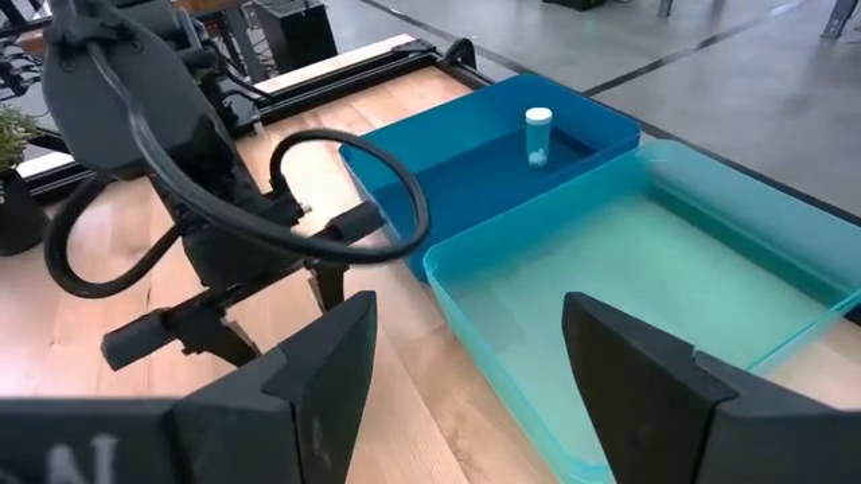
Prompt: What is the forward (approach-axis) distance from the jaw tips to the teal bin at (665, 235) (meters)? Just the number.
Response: 0.268

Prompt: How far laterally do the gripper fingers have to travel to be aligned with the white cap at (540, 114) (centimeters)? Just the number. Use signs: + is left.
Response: -10.6

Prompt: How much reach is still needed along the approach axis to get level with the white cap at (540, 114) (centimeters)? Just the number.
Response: 37.9

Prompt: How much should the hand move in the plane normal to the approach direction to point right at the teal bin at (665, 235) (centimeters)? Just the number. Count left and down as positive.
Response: -20.1, 7.7

